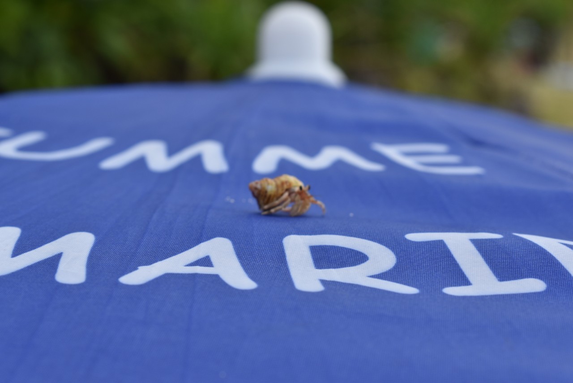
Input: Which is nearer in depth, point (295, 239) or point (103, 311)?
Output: The nearer one is point (103, 311).
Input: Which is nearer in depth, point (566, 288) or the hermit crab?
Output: The nearer one is point (566, 288).
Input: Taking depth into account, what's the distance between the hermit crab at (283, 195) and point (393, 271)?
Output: Somewhere around 0.053 metres.
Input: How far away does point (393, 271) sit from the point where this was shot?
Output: That's 0.264 metres.
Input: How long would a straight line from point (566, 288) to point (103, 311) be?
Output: Close to 0.128 metres.
